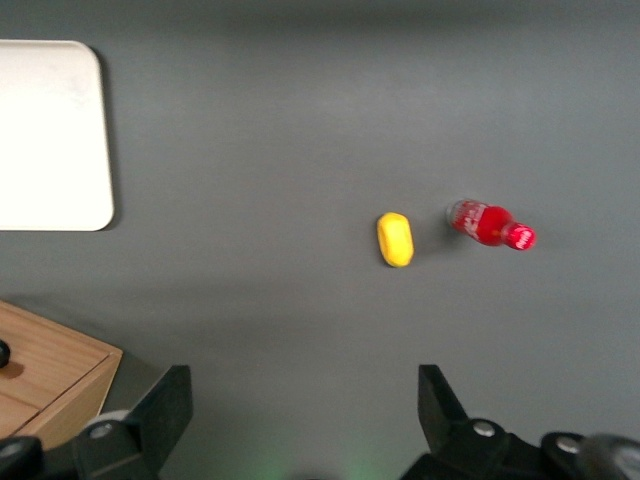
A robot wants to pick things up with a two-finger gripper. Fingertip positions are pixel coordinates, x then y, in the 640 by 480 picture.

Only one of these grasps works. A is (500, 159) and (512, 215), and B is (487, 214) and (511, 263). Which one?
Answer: B

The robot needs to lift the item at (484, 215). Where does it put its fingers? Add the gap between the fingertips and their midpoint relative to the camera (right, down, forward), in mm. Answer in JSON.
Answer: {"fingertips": [[495, 251], [512, 211]], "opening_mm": 49, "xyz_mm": [204, -10, 437]}

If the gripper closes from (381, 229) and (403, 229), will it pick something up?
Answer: No

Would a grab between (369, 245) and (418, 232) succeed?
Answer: Yes

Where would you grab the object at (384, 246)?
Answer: [[372, 242], [414, 233]]

